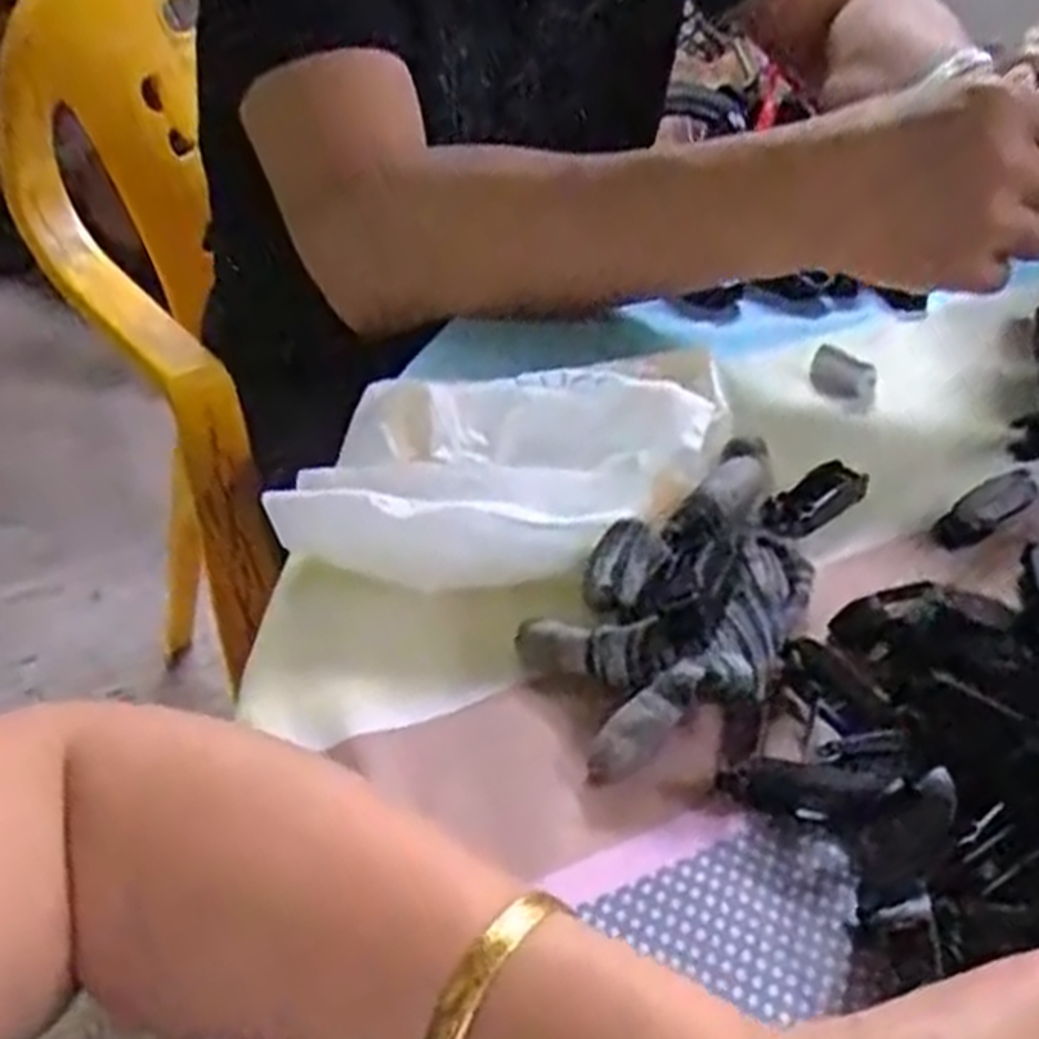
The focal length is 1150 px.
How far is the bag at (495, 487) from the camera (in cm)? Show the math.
Edge pixels: (264, 496), (708, 464)
True size ≈ 17.3 cm
Apparent size = √((708 - 264)² + (496 - 464)²) = 445 px
Distance from the camera = focal length · true size / apparent size = 1150 · 17.3 / 445 = 44.7 cm
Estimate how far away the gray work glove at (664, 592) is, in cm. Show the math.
Edge pixels: (540, 680), (785, 537)
True size ≈ 9.7 cm
Apparent size = √((785 - 540)² + (680 - 537)²) = 284 px
Distance from the camera = focal length · true size / apparent size = 1150 · 9.7 / 284 = 39.3 cm
